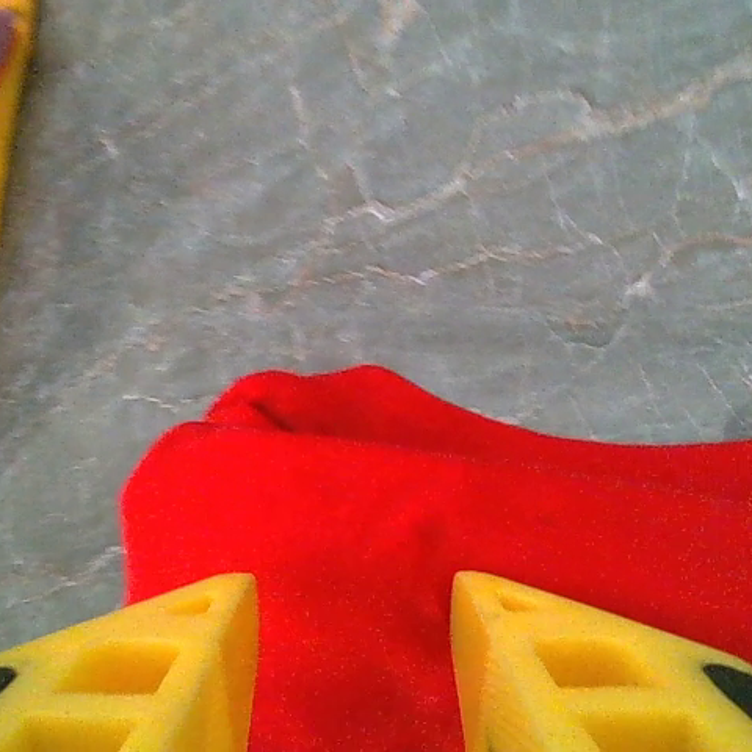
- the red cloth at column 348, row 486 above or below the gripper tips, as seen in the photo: Above.
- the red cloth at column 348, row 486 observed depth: 5 in.
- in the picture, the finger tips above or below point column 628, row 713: Above.
